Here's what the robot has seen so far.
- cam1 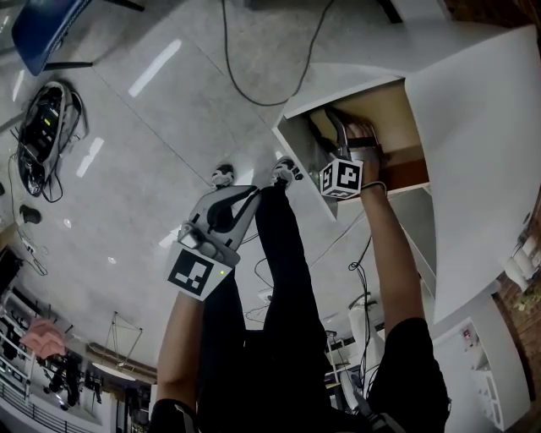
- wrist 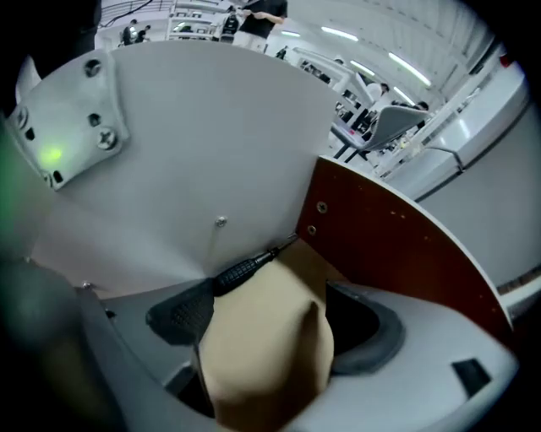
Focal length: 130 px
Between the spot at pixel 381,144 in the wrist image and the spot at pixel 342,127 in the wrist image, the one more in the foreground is the spot at pixel 381,144 in the wrist image.
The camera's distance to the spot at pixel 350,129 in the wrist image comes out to 0.636m.
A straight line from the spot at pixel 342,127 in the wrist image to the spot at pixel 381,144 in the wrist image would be 0.290m long.
